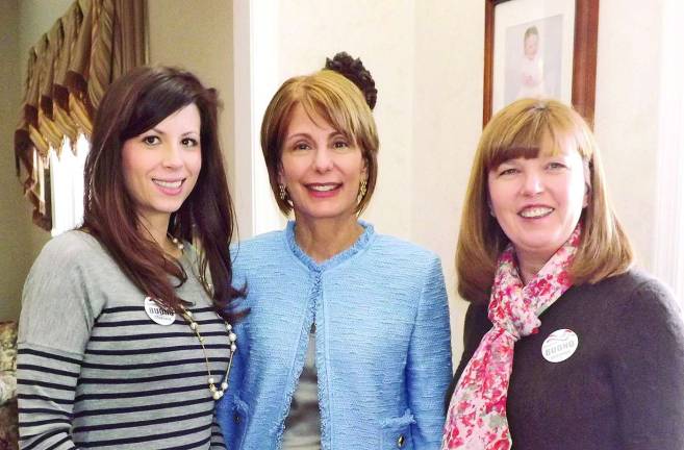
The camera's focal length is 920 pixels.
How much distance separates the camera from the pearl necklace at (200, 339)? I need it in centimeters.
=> 145.7 centimeters
